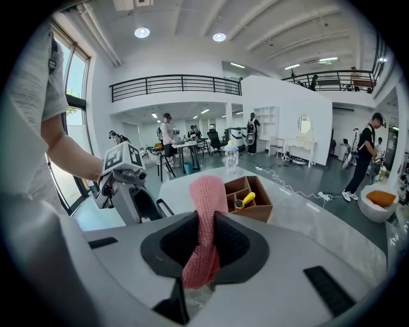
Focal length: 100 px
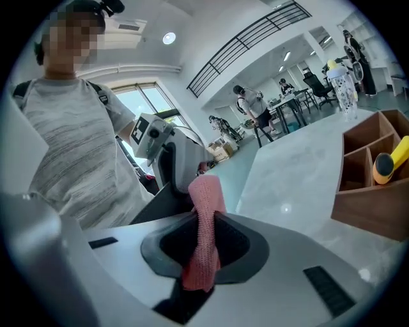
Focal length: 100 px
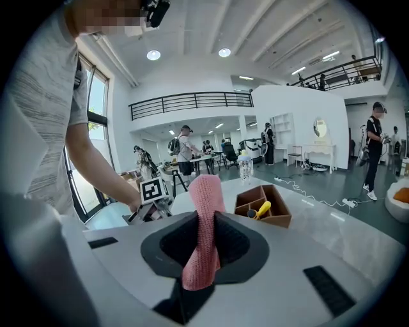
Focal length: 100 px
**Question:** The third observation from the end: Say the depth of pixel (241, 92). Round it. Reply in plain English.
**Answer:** In camera coordinates, pixel (241, 92) has a depth of 14 feet.

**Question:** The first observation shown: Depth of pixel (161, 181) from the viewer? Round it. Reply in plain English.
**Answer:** The camera is separated from pixel (161, 181) by 8 feet.

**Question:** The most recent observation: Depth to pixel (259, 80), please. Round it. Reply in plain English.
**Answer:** The estimated depth of pixel (259, 80) from the camera is 13 feet.

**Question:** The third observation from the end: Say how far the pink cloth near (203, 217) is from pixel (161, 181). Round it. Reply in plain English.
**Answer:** The 3D distance between the pink cloth near (203, 217) and pixel (161, 181) comes to 9 feet.

